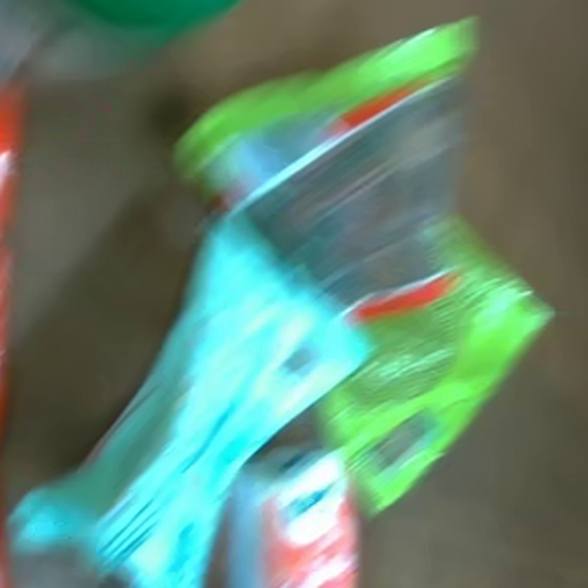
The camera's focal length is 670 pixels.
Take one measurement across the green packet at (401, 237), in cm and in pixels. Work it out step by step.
Actual span ≈ 16.9 cm
Endpoints: (314, 74), (487, 397)
Apparent span = √((487 - 314)² + (397 - 74)²) = 366 px
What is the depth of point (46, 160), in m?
0.210
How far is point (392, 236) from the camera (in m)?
0.275
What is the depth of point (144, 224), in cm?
23.7
